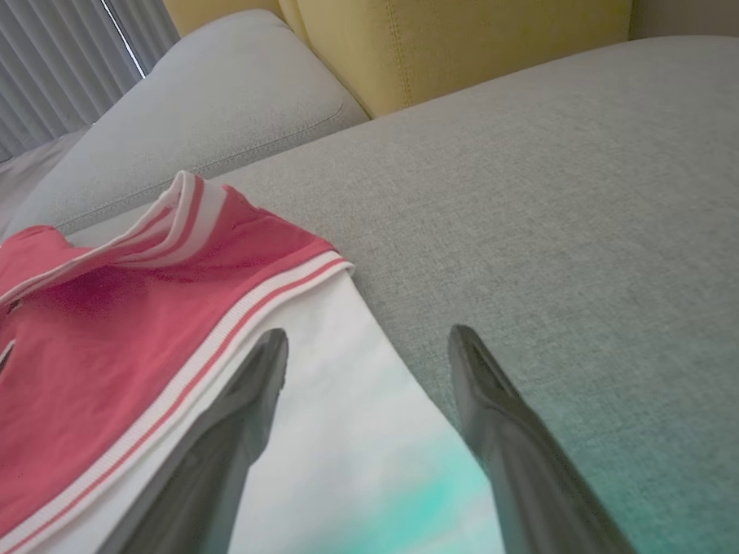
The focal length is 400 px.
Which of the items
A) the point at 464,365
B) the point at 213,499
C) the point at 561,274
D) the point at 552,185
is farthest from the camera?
the point at 552,185

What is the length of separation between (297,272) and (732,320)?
15.2cm

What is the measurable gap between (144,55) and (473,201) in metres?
3.761

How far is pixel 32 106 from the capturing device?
10.106ft

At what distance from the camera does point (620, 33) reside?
1.603 feet

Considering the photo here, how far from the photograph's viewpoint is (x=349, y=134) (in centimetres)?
33.4

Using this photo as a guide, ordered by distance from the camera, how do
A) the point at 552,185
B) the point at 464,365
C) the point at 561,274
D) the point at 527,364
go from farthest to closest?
1. the point at 552,185
2. the point at 561,274
3. the point at 527,364
4. the point at 464,365

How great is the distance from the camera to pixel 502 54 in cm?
46.6

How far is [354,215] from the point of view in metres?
0.216

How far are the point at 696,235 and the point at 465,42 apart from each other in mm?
384

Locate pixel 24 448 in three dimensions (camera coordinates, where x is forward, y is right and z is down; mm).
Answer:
(142, -132, 65)

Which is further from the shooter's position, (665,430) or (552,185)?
(552,185)

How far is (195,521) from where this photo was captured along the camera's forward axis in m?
0.060

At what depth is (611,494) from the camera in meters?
0.098

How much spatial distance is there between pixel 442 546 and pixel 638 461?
5.6 centimetres

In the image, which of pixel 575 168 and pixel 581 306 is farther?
pixel 575 168

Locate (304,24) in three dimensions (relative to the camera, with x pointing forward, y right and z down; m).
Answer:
(1.342, -0.210, -0.810)

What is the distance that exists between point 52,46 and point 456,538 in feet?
13.352

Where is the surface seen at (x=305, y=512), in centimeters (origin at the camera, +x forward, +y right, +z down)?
(11.0, -1.8, 6.7)

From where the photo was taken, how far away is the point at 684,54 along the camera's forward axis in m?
0.298

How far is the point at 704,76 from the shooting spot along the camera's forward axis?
25.5 centimetres

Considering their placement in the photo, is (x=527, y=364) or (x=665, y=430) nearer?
(x=665, y=430)

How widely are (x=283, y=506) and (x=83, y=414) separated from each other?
0.094 m
